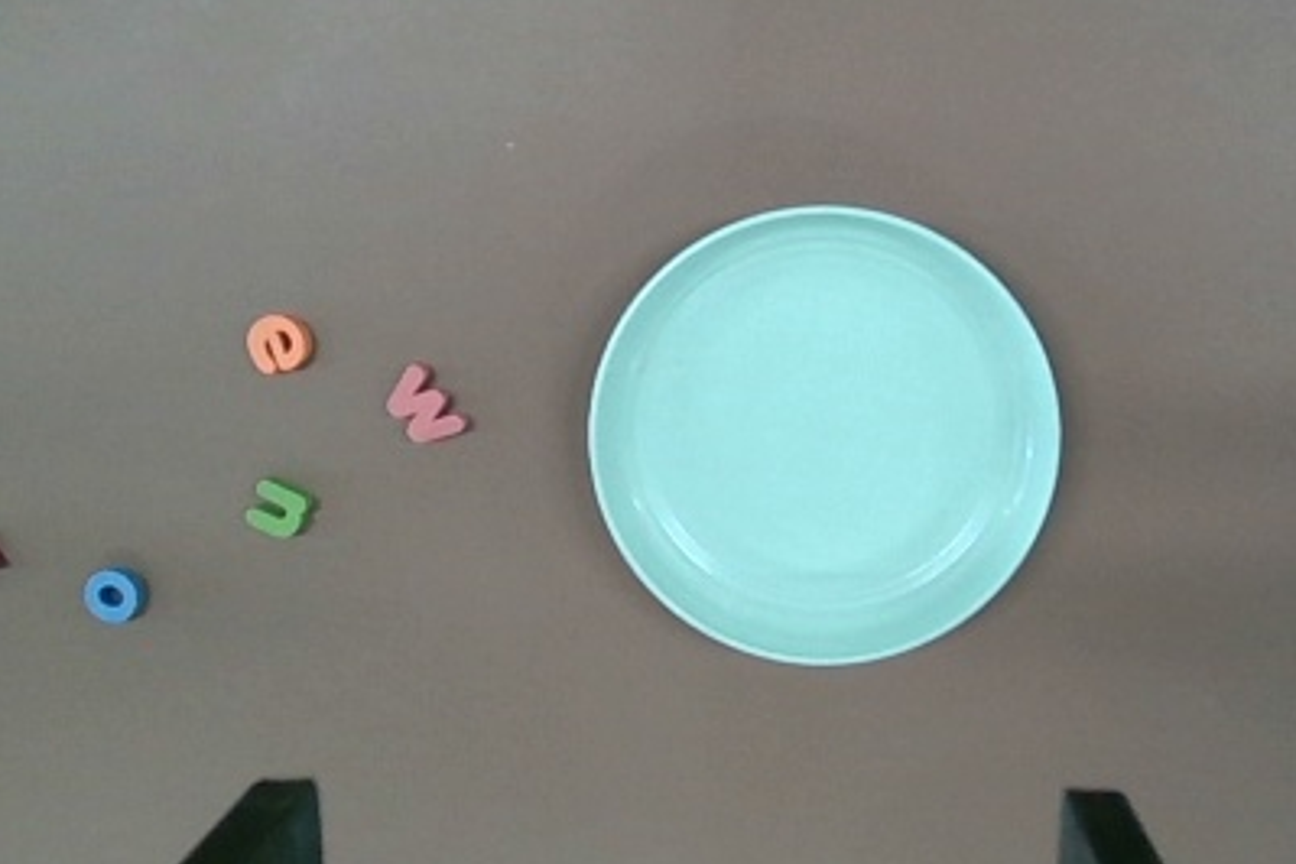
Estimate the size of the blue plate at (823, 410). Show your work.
Physical size ≈ 19.7 cm
Edge pixels: (589, 436), (1057, 436)
Size in pixels = 1057 − 589 = 468 px
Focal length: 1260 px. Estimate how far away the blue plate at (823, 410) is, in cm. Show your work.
Distance = focal length × physical size ÷ size in pixels = 1260 × 19.7 ÷ 468 = 53.0 cm
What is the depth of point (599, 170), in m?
0.539
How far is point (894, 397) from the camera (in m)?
0.545
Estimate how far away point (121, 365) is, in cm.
56.2
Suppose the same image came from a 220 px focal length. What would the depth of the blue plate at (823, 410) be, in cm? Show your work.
Distance = focal length × physical size ÷ size in pixels = 220 × 19.7 ÷ 468 = 9.3 cm
